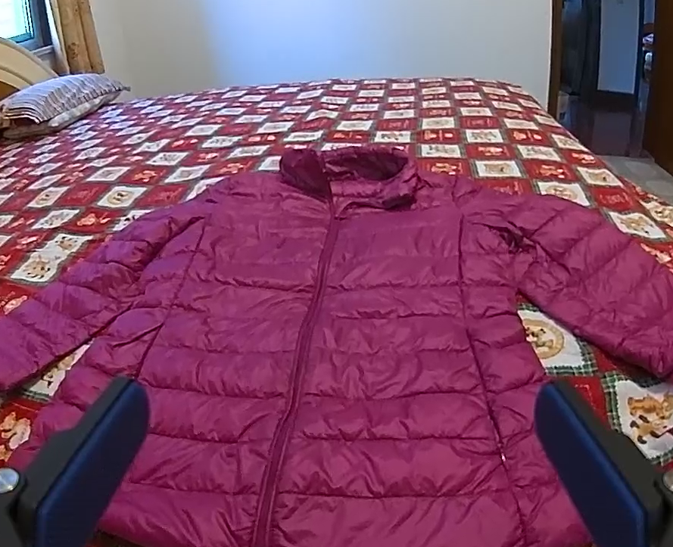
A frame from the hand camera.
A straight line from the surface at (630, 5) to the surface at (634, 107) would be 1.00 m long.
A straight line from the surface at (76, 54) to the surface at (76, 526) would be 2.36 m long.
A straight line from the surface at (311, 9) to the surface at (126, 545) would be 2.47 m long.
